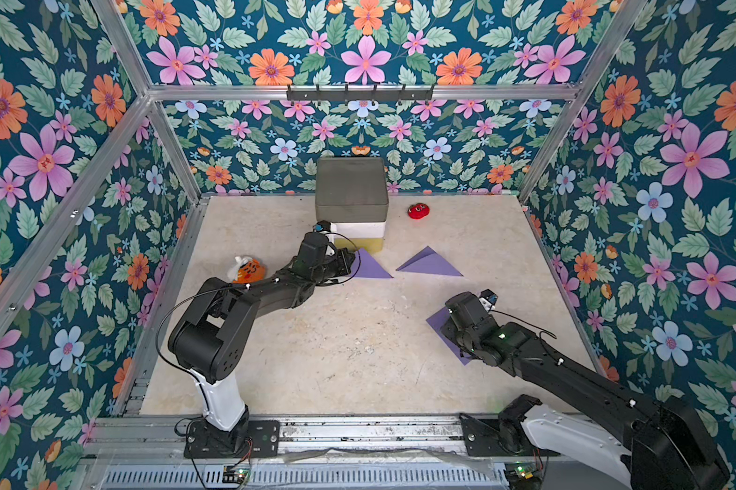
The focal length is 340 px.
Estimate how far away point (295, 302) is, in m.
0.70
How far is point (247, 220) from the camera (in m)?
1.16
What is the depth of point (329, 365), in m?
0.86
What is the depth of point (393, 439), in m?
0.76
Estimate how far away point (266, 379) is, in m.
0.84
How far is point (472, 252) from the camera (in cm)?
107.4
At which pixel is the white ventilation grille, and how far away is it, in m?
(445, 477), 0.712 m
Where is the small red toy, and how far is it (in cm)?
(420, 210), 114.1 cm
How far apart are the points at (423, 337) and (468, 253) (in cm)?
32.0
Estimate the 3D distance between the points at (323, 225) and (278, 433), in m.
0.48
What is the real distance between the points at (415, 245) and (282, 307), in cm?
56.5
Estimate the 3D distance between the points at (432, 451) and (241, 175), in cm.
97.7
